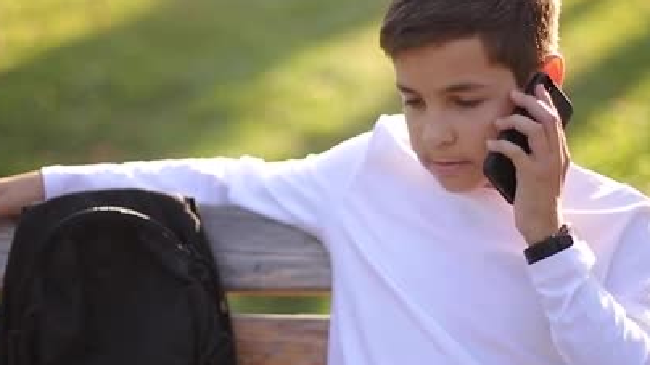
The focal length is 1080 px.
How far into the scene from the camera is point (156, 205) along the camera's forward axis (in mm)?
2688

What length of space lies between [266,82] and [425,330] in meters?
4.50

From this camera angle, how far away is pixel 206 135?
609 cm

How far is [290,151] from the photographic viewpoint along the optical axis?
5.90 meters

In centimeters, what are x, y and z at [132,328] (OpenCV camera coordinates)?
(-47, 36, 264)

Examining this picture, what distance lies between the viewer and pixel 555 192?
2250 millimetres

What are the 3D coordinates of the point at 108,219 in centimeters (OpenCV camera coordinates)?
(-52, 9, 261)

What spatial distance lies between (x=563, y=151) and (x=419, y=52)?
37 centimetres

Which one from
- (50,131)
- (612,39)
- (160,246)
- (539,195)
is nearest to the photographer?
(539,195)

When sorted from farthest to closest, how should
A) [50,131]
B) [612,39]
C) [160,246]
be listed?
[612,39], [50,131], [160,246]

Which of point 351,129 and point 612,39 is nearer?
point 351,129

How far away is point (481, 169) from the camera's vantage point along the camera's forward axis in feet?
7.88

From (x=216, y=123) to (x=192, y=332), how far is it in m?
3.68

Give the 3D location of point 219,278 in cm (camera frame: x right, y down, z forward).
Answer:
(-27, 25, 279)

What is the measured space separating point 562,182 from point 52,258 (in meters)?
1.22

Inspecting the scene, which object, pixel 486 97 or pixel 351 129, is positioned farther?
pixel 351 129

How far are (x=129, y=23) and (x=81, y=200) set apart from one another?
5044 millimetres

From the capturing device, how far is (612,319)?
2144 millimetres

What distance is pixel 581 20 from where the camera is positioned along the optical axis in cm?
798

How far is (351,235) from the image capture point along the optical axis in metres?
2.66

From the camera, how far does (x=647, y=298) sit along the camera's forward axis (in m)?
2.31

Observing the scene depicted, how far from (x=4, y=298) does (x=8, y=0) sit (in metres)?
5.53

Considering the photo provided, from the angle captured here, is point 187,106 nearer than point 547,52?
No
